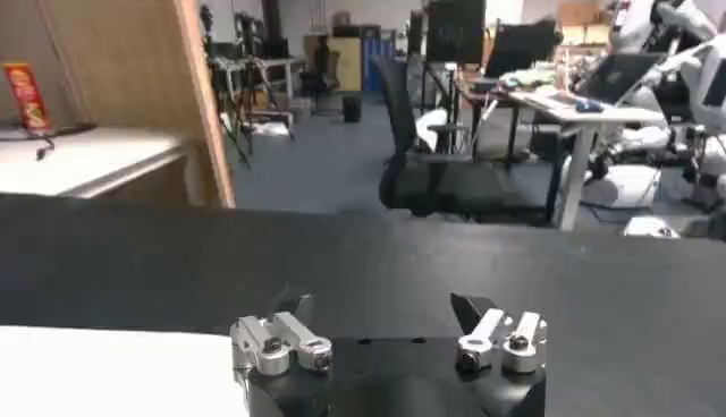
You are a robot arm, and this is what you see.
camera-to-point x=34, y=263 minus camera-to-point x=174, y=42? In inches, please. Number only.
-34.0
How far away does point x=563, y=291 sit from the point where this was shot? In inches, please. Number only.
16.1
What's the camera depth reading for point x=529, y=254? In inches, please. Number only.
19.0
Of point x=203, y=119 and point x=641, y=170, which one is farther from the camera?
point x=641, y=170
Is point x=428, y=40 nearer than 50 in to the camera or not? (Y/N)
N
